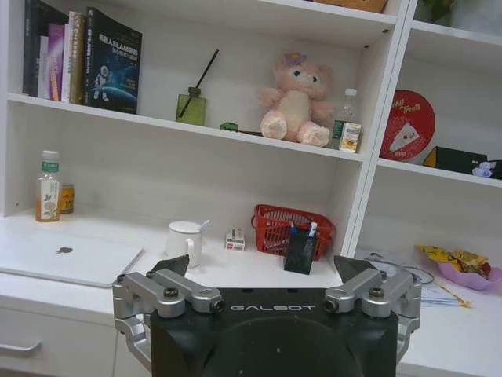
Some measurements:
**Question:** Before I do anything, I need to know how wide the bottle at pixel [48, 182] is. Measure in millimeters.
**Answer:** 70

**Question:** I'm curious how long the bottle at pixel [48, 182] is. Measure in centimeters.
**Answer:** 20

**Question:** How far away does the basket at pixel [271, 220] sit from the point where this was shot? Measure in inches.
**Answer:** 35

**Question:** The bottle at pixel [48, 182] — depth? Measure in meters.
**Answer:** 0.85

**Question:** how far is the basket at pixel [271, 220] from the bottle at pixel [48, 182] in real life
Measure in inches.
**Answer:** 25

